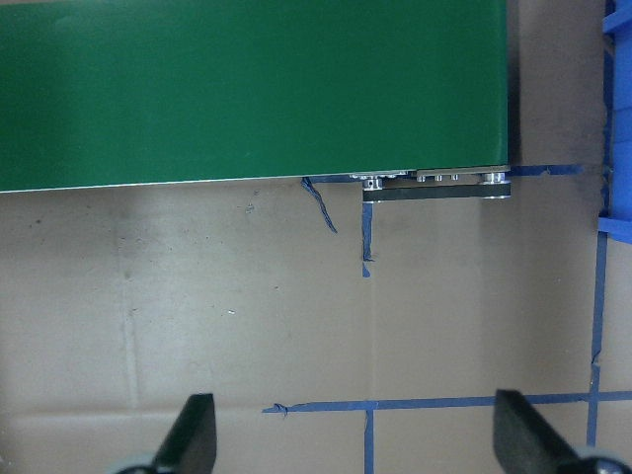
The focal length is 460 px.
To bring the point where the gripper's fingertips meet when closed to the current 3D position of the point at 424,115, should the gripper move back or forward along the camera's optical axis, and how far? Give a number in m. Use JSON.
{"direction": "forward", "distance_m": 0.218}

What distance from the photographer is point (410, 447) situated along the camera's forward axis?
0.491 metres

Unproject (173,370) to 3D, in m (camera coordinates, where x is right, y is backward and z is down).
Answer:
(-0.151, -0.480, 0.140)

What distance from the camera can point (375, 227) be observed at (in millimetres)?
461

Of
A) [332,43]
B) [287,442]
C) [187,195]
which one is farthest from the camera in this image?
[287,442]

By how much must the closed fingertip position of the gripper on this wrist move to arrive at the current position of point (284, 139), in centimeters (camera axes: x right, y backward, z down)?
(-3.9, -22.0, -13.8)

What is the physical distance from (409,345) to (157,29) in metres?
0.374

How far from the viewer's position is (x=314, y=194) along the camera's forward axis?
457 millimetres

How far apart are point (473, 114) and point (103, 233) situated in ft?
1.205

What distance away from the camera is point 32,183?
38.2 cm

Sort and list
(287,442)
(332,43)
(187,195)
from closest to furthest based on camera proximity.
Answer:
1. (332,43)
2. (187,195)
3. (287,442)

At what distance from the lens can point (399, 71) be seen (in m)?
0.374

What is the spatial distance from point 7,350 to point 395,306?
406 millimetres

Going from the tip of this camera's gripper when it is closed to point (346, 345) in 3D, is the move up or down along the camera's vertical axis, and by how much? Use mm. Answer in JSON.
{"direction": "down", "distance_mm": 54}

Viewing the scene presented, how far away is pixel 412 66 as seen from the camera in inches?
14.72

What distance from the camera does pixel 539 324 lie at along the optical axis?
0.474 metres

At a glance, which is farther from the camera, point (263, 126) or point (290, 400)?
point (290, 400)

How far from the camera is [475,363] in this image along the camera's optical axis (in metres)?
0.479

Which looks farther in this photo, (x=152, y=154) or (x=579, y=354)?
(x=579, y=354)

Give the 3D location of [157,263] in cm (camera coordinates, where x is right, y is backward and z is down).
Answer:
(-16.3, -46.6, 2.6)

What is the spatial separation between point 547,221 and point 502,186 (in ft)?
0.370

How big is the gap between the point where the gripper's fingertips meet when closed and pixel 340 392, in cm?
34.0

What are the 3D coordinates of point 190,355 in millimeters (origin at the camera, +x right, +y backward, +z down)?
(-133, -478, 123)

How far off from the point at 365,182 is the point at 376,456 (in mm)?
298

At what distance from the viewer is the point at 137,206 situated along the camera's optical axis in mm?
459

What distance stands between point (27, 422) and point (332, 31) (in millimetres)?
499

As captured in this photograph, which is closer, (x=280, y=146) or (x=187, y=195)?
(x=280, y=146)
